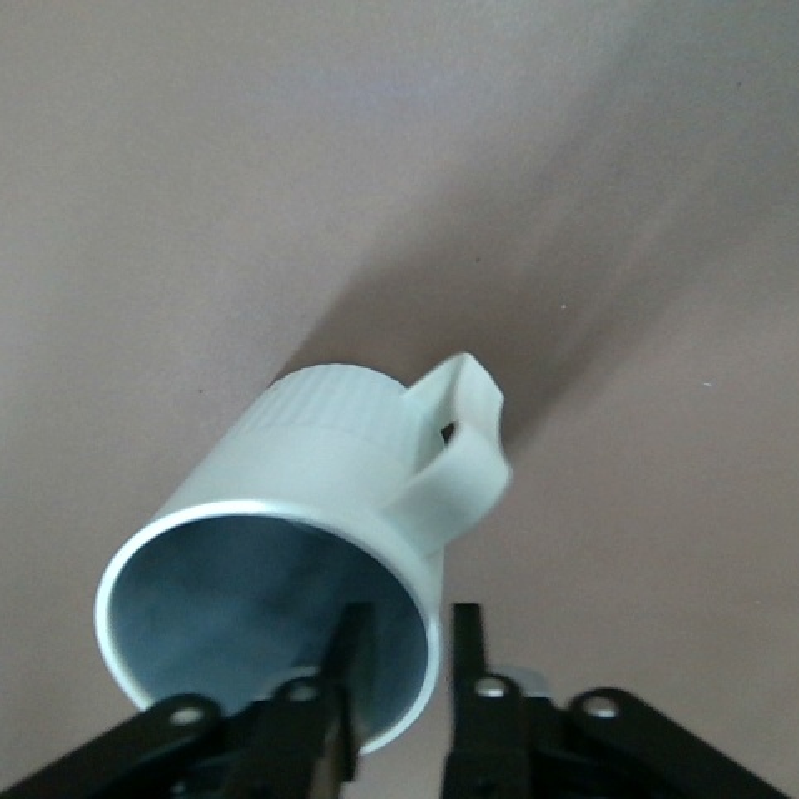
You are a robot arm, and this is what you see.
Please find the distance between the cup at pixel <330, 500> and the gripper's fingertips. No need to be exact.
0.05 meters
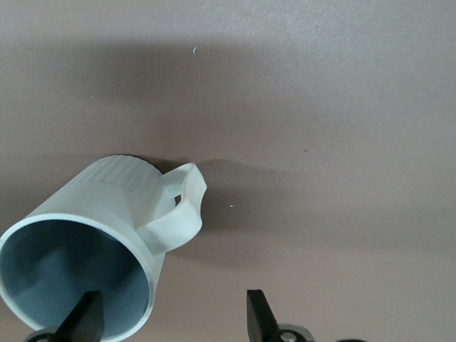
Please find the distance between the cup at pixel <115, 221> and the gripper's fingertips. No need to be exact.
0.05 meters
